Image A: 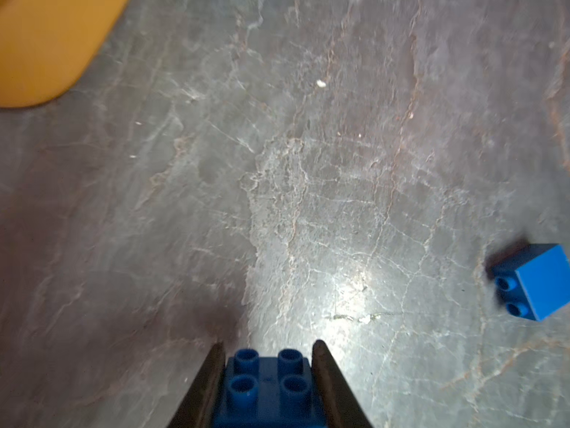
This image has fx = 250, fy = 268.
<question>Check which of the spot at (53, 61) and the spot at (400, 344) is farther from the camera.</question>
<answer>the spot at (400, 344)</answer>
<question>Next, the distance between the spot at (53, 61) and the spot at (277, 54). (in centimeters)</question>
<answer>11.8 centimeters</answer>
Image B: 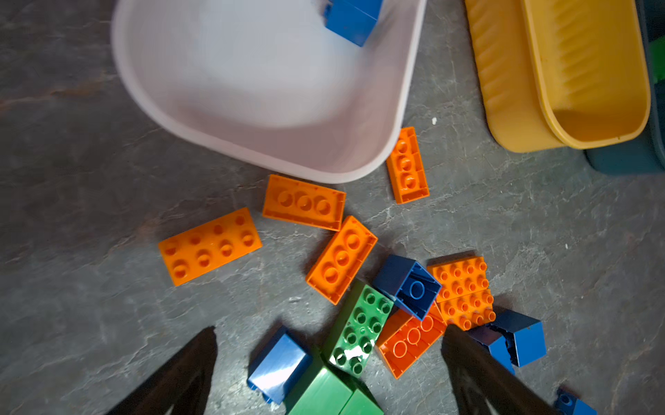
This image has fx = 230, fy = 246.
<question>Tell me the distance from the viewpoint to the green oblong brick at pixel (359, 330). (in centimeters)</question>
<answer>19.1 centimeters</answer>
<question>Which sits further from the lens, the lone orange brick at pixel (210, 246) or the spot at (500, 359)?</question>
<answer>the spot at (500, 359)</answer>
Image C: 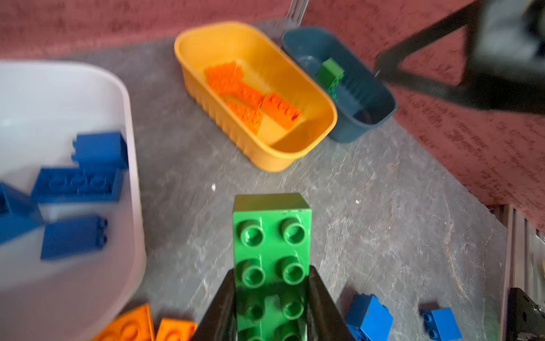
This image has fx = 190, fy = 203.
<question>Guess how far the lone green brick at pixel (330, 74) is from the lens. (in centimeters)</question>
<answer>37.2 centimeters</answer>
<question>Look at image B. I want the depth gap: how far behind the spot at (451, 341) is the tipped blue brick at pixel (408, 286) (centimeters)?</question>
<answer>9.5 centimeters</answer>
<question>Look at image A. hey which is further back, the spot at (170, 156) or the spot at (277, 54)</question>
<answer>the spot at (277, 54)</answer>
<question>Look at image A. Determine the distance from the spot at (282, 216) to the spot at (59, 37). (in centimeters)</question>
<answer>12.9 centimeters</answer>
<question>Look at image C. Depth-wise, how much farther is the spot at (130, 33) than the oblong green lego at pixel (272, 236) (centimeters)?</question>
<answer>26.8 centimeters</answer>
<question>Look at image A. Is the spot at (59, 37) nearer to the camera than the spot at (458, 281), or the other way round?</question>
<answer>the spot at (59, 37)</answer>
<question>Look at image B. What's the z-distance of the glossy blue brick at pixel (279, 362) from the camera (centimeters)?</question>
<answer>17.5 centimeters</answer>
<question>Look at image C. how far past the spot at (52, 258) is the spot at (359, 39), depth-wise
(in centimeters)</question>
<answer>34.7 centimeters</answer>
